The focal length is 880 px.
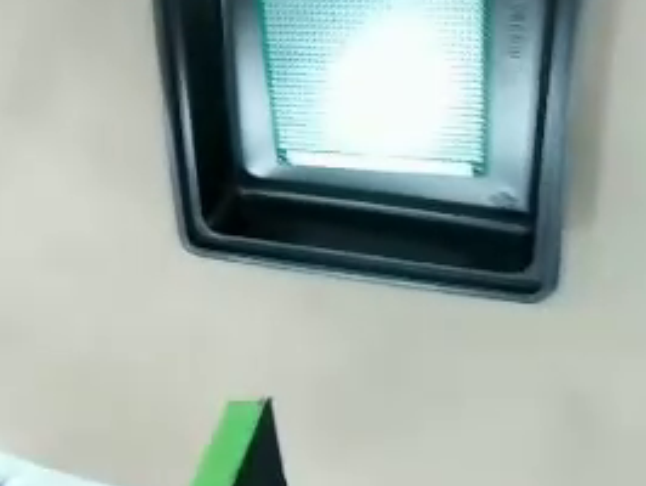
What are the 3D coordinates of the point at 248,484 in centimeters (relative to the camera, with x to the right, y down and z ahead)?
(-1.3, 3.9, 13.7)

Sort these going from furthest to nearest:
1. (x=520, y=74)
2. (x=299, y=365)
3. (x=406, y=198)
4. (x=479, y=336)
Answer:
(x=299, y=365)
(x=479, y=336)
(x=406, y=198)
(x=520, y=74)

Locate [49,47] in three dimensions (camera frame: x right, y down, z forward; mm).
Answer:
(-113, -76, 336)

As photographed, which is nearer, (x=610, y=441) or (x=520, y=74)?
(x=520, y=74)

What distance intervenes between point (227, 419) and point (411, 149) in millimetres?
179

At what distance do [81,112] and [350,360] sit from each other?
0.504 ft

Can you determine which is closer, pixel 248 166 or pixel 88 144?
pixel 248 166

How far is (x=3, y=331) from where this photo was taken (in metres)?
0.45

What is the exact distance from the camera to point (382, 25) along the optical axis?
0.28 metres

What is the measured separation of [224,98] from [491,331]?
0.14 m

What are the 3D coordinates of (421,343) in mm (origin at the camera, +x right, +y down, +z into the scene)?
(40, 42, 355)

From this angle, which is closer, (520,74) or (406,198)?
(520,74)

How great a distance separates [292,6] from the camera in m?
0.29

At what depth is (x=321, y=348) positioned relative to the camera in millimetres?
374

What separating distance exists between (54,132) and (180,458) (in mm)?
187

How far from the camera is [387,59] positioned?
291mm

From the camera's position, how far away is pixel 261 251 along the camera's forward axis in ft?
1.05

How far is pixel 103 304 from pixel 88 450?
4.61 inches

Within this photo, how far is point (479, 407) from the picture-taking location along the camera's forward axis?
365mm

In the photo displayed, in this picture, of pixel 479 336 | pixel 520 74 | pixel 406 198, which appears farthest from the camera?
pixel 479 336

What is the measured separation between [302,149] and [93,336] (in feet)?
0.54

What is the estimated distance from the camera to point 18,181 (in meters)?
0.38

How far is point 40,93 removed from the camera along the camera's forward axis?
0.35 metres
